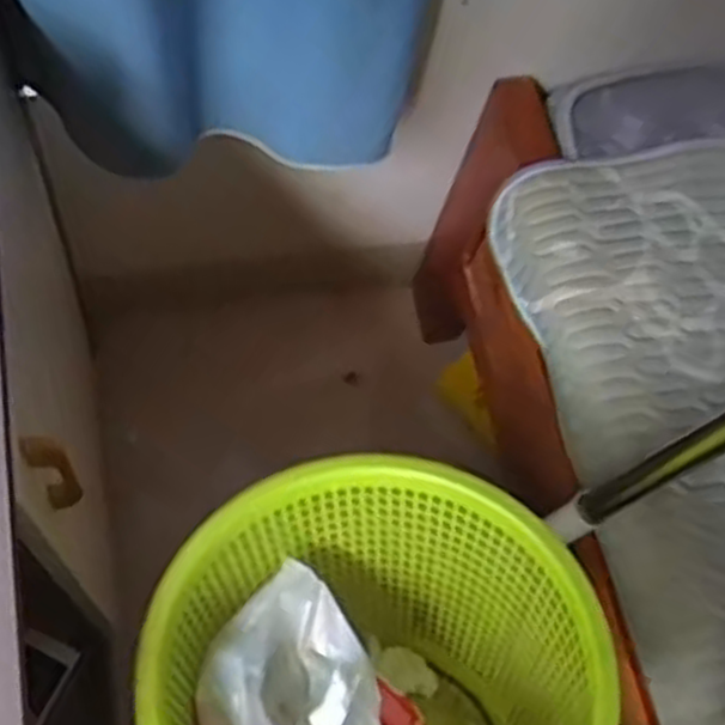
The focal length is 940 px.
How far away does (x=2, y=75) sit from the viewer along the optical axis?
0.911 meters

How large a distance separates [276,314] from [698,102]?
685 mm

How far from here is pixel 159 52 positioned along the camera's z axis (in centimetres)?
78.2

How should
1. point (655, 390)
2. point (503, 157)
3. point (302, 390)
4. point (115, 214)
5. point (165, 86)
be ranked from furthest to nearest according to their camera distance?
1. point (302, 390)
2. point (115, 214)
3. point (503, 157)
4. point (655, 390)
5. point (165, 86)

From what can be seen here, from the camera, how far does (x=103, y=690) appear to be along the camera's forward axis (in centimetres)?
90.0

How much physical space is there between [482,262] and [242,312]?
45.5 centimetres

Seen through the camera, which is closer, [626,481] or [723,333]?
[626,481]

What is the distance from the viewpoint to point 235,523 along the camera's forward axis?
664mm

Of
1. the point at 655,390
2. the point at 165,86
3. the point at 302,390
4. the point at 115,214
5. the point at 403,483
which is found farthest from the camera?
the point at 302,390

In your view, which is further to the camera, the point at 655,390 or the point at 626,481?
the point at 655,390

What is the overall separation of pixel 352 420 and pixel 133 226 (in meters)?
0.503

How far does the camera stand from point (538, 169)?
1.033 metres

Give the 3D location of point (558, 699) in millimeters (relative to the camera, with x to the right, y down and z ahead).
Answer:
(163, 282, 799)

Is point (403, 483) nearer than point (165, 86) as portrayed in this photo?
Yes

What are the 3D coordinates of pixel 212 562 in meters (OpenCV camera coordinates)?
(-0.106, 0.141, 0.658)

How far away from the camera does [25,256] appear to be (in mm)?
1033

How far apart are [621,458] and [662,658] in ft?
0.600

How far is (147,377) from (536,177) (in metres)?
0.848

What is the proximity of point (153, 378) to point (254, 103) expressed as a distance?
82.5 cm

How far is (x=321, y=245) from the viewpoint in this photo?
1.400 meters

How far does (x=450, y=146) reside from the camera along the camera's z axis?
1228 mm

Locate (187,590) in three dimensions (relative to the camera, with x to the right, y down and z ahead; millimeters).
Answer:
(-122, 157, 643)

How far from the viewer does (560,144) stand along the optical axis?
1.135m
